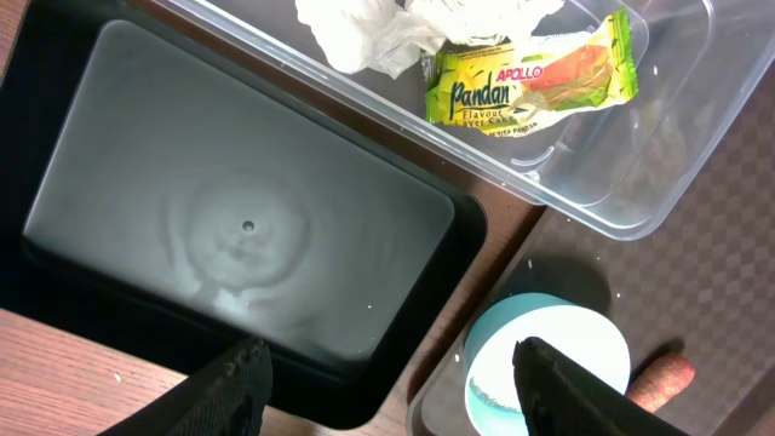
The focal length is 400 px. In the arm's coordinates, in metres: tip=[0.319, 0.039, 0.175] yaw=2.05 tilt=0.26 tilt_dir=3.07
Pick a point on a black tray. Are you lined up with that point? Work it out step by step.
Black tray: at (74, 300)
Where the gripper would land: (352, 204)
Gap right in the image ≈ -0.182 m
Gap up in the image ≈ -0.058 m
Image right, in the arm's axes = (cos(yaw), sin(yaw)) = (cos(2.05), sin(2.05)) = (-0.461, 0.887)
Image up, in the arm's axes = (-sin(yaw), cos(yaw)) = (-0.887, -0.461)
Move = gap right × image right + gap up × image up = -0.182 × (-0.461, 0.887) + (-0.058) × (-0.887, -0.461) = (0.135, -0.135) m
Goal = tip + move = (0.319, 0.039) + (0.135, -0.135) = (0.454, -0.096) m
Distance to move = √(0.135² + (-0.135)²) = 0.191 m
Lined up (within 0.02 m)? 0.191 ≥ 0.02, so no
